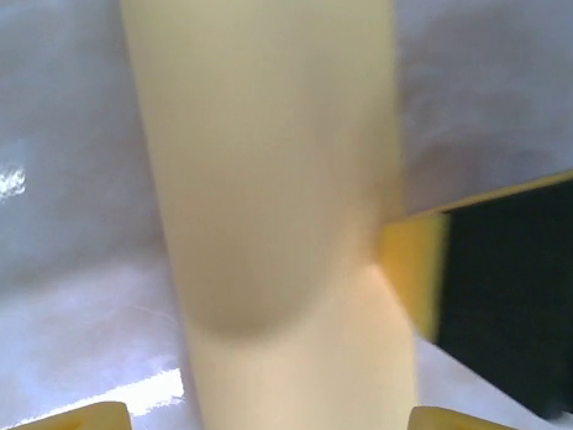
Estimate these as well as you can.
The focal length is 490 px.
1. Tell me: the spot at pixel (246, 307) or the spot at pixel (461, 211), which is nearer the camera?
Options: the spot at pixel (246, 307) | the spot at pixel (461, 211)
the spot at pixel (461, 211)
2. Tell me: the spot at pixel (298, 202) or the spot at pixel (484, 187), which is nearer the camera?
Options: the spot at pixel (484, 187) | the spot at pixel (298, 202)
the spot at pixel (298, 202)
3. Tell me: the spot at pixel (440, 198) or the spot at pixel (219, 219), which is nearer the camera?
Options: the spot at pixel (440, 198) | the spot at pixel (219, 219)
the spot at pixel (219, 219)
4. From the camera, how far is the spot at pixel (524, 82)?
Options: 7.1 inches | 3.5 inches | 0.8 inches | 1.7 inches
7.1 inches
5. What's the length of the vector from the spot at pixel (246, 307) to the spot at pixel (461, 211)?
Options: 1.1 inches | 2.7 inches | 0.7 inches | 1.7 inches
2.7 inches
